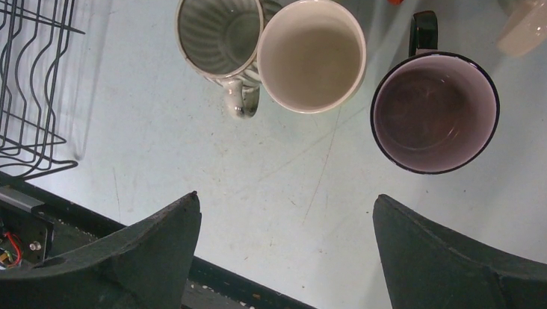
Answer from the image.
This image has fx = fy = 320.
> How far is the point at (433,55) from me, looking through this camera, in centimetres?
22.4cm.
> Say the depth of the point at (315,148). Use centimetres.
34.7cm.
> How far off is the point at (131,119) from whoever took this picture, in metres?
0.411m.
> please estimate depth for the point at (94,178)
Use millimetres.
443mm.
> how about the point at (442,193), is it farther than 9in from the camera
Yes.
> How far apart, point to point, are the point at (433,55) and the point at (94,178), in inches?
16.9in.
